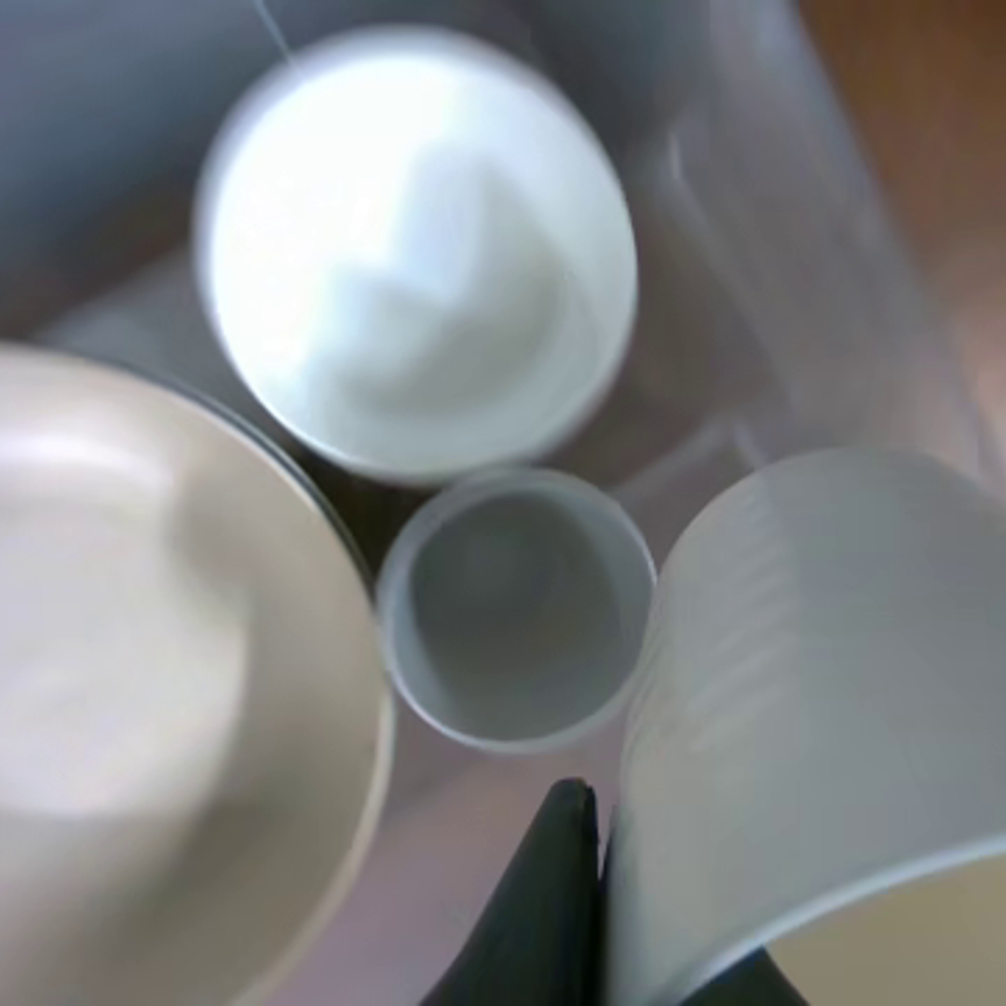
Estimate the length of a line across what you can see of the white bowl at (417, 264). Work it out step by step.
Actual size ≈ 12.1 cm
Edge pixels: (207, 305), (624, 200)
Size in pixels = sqrt((624 - 207)^2 + (305 - 200)^2) = 430 px
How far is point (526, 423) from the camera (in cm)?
28.1
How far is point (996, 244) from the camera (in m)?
0.372
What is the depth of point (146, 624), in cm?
28.8
